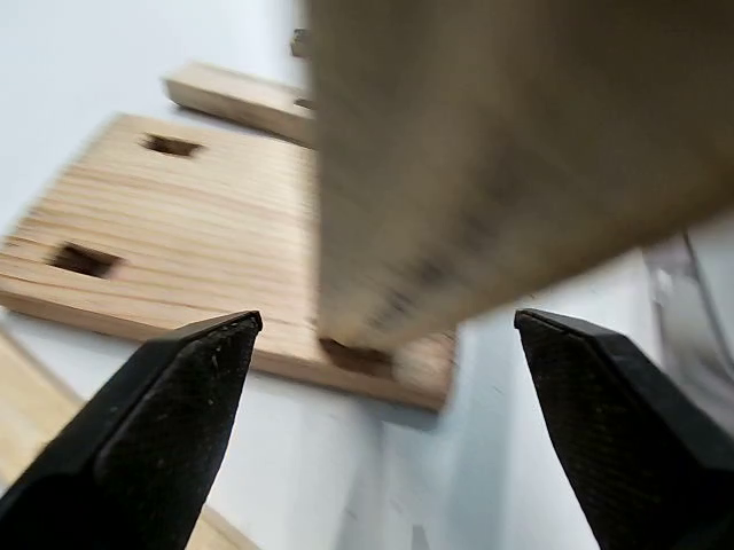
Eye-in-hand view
- Based on this photo, what's the distance between the spot at pixel (185, 299) and the spot at pixel (586, 356) in m?
= 0.156
- Please determine how far apart the spot at pixel (104, 225) and the spot at pixel (399, 393) are. (in m)
= 0.168
- The spot at pixel (665, 277) closer than 0.45 metres to the lens? (Y/N)
= Y.
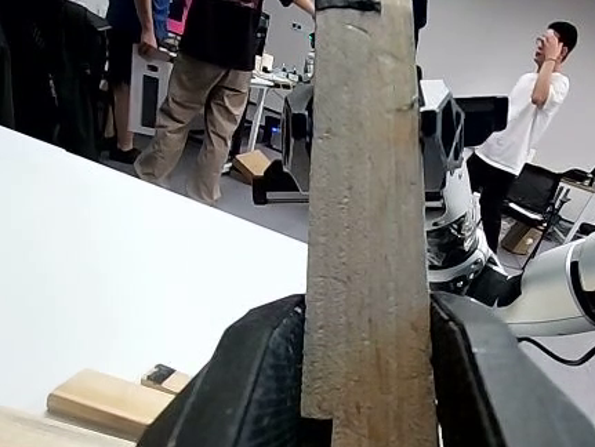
- Based on this photo, what's the distance between the spot at pixel (358, 117) and the spot at pixel (322, 64) in m?
= 0.022
- Please determine how far apart the spot at pixel (348, 153) and the spot at pixel (461, 228) are. (in m)
= 0.279
- The spot at pixel (348, 153) closer than 0.05 metres to the lens? (Y/N)
= N.
